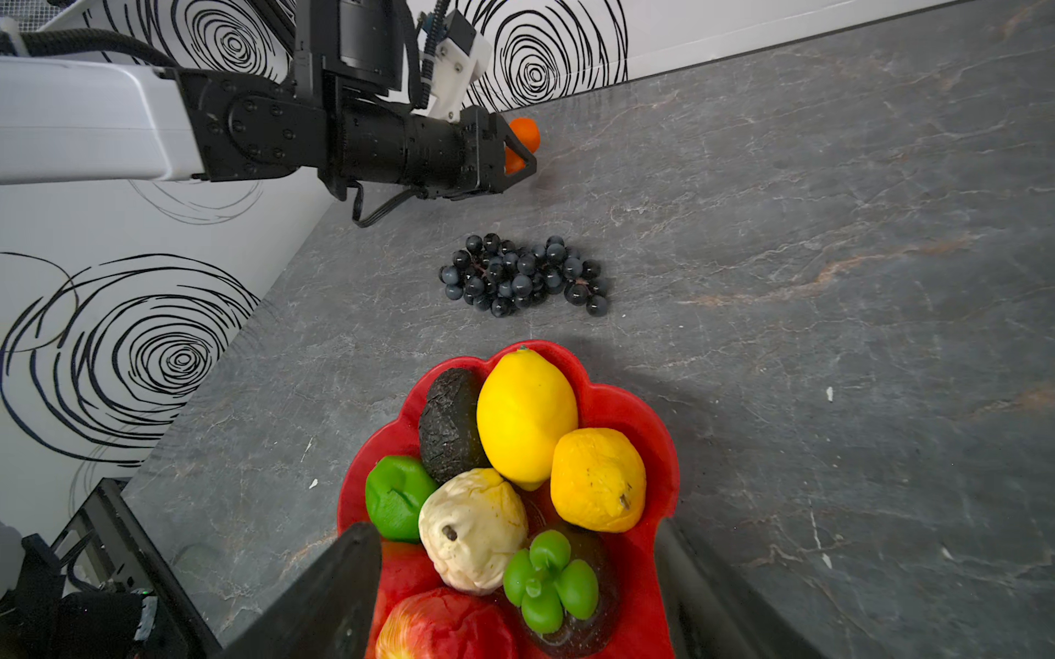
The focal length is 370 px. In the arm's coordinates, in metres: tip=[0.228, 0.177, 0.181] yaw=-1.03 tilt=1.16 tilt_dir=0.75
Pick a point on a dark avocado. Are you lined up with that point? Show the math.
Dark avocado: pixel (452, 449)
Spot straight below the gripper: (636, 587)
Offset right in the picture ~ -0.106 m
Offset up in the picture ~ 0.075 m
Picture right, in the arm's axes = (cos(yaw), sin(yaw)) = (cos(-1.03), sin(-1.03)) = (0.515, -0.857)
Picture up, in the arm's axes = (-sin(yaw), cos(yaw)) = (0.857, 0.515)
Move = offset right * picture right + offset up * picture up = -0.106 * (0.515, -0.857) + 0.075 * (0.857, 0.515) = (0.010, 0.129) m
Goal = tip + move = (0.228, 0.177) + (0.010, 0.129) = (0.238, 0.306) m
Distance to move = sqrt(0.010**2 + 0.129**2) = 0.129 m
Lined up (within 0.02 m)? 0.129 >= 0.02, so no
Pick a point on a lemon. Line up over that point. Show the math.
Lemon: pixel (525, 406)
Spot straight below the gripper: (636, 587)
Offset right in the picture ~ -0.042 m
Offset up in the picture ~ 0.087 m
Picture right, in the arm's axes = (cos(yaw), sin(yaw)) = (cos(-1.03), sin(-1.03)) = (0.515, -0.857)
Picture up, in the arm's axes = (-sin(yaw), cos(yaw)) = (0.857, 0.515)
Move = offset right * picture right + offset up * picture up = -0.042 * (0.515, -0.857) + 0.087 * (0.857, 0.515) = (0.053, 0.081) m
Goal = tip + move = (0.228, 0.177) + (0.053, 0.081) = (0.281, 0.258) m
Distance to move = sqrt(0.053**2 + 0.081**2) = 0.097 m
Already lined up (within 0.02 m)? 0.097 >= 0.02, so no
